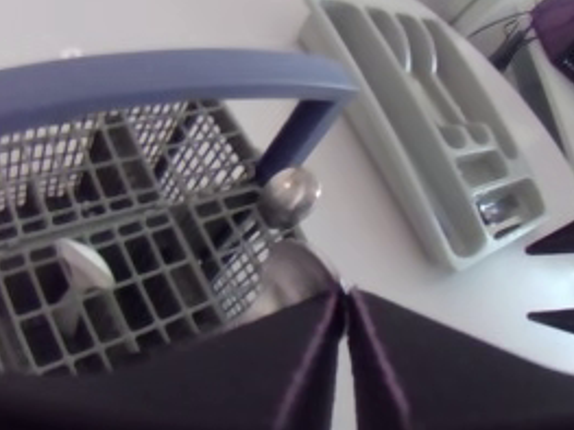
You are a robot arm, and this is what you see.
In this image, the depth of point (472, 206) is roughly 51.7 cm.
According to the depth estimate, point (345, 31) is 60.0 cm from the camera.
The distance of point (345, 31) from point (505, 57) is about 101.3 cm.
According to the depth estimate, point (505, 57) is 137.6 cm from the camera.
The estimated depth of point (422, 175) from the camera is 55.5 cm.
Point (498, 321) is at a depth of 50.4 cm.
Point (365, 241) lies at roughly 46.4 cm from the camera.
